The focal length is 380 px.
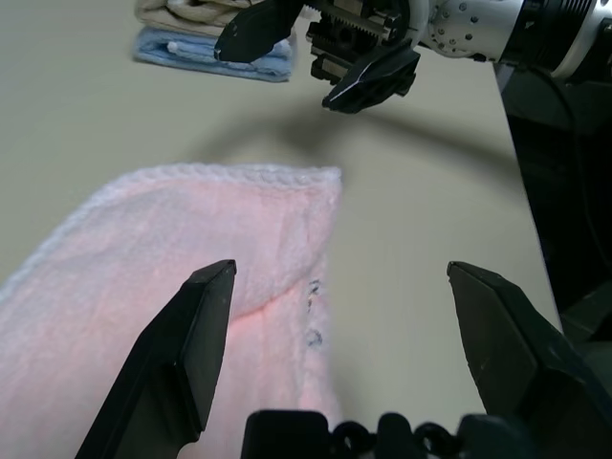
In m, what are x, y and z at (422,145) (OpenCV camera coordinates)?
(0.115, -0.087, 0.372)

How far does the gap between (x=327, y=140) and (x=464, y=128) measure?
166 millimetres

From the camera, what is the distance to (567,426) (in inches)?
2.76

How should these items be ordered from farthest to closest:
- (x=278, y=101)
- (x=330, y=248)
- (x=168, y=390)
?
(x=278, y=101), (x=330, y=248), (x=168, y=390)

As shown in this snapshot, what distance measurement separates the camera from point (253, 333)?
0.648 feet

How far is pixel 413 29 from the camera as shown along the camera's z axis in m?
0.247

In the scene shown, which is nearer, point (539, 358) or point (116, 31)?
point (539, 358)

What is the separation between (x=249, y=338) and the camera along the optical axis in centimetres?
19.6

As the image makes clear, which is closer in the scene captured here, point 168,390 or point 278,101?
point 168,390

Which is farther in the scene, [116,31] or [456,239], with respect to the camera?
[116,31]

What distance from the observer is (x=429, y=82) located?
1.592 ft

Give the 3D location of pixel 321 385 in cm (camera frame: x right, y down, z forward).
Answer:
(0.8, 7.5, 18.6)

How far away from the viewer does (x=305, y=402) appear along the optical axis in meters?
0.178

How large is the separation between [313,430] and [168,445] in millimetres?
28

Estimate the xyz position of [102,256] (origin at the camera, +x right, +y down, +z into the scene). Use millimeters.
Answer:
(-114, 13, 210)

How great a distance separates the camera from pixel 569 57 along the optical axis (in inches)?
10.27

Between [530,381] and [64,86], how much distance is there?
425 mm

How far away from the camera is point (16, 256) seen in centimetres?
21.6

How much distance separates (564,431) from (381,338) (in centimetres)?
14.6

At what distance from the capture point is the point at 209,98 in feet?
1.237

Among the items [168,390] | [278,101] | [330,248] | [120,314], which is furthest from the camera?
[278,101]

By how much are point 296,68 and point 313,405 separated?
39.9cm

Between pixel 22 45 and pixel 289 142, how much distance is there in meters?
0.314
